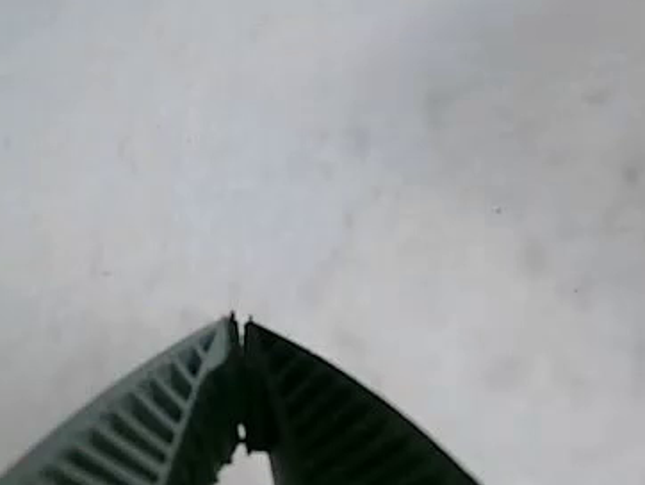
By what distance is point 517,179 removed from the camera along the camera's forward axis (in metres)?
0.22

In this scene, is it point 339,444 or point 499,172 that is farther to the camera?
point 499,172

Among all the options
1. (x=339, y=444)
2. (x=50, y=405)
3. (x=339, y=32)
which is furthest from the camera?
(x=339, y=32)

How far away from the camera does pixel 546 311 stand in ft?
0.66

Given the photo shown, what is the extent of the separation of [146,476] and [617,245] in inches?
5.77

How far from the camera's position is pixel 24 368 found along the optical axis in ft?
0.75

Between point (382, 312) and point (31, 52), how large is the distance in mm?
173

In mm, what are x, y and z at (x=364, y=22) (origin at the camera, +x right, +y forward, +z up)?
(14, 262, 72)

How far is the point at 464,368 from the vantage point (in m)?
0.20

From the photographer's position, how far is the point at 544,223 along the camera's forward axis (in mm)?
213

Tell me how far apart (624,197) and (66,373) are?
0.16 meters

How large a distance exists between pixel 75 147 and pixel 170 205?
46 millimetres

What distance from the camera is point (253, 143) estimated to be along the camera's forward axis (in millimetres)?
248

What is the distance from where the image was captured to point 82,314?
23.1cm

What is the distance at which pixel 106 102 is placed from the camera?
0.27 meters

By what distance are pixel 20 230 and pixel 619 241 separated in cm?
17.6

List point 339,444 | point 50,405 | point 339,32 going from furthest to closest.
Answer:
point 339,32 → point 50,405 → point 339,444

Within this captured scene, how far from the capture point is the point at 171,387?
0.12m

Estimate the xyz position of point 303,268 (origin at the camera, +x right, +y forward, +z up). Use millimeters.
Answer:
(-5, 223, -7)

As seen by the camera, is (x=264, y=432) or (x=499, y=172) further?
(x=499, y=172)

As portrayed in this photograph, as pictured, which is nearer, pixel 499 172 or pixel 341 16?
pixel 499 172

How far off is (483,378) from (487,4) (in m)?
0.12

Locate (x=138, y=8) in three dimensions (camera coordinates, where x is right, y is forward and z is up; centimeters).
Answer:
(-6.8, 29.1, 8.7)
